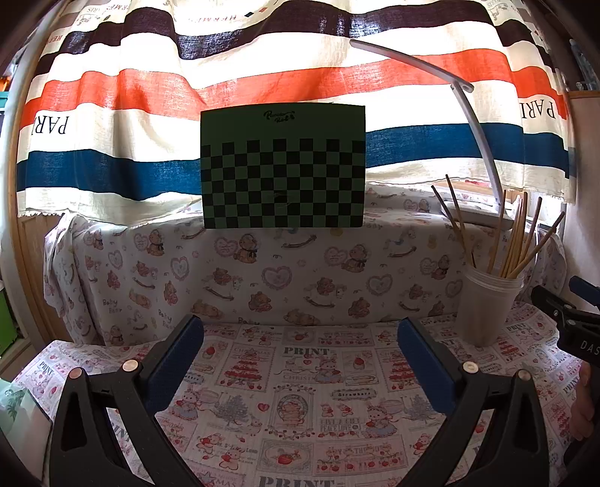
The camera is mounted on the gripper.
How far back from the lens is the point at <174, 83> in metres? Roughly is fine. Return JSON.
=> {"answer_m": 0.22}
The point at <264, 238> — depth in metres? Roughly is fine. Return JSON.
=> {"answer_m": 0.26}
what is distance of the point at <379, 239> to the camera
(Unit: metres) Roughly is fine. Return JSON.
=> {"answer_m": 0.27}
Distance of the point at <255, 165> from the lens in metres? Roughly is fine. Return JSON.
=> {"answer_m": 0.22}
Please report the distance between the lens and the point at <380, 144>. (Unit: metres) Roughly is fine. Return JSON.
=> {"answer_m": 0.34}
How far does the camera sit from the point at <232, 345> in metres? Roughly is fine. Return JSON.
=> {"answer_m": 0.26}
